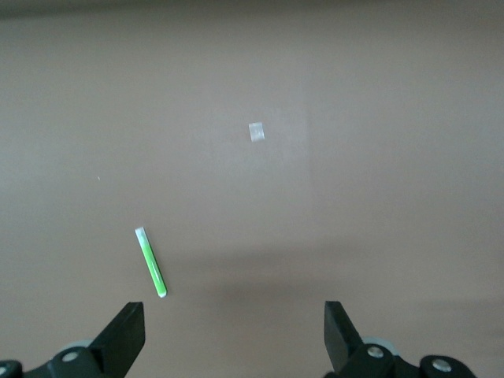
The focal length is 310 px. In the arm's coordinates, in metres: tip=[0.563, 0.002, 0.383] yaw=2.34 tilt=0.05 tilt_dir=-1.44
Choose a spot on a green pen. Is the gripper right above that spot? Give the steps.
Green pen: pixel (151, 261)
Spot straight below the gripper: (258, 214)
Gap right in the picture ~ -0.197 m
Gap up in the picture ~ -0.085 m
Picture right, in the arm's axes = (cos(yaw), sin(yaw)) = (cos(2.34), sin(2.34)) = (-0.696, 0.718)
Picture up, in the arm's axes = (-sin(yaw), cos(yaw)) = (-0.718, -0.696)
Move = gap right * picture right + gap up * picture up = -0.197 * (-0.696, 0.718) + (-0.085) * (-0.718, -0.696) = (0.198, -0.082) m
Goal = tip + move = (0.563, 0.002) + (0.198, -0.082) = (0.761, -0.080) m
Length of the move = sqrt(0.198**2 + (-0.082)**2) = 0.214 m
Lined up (within 0.02 m)? 0.214 >= 0.02, so no
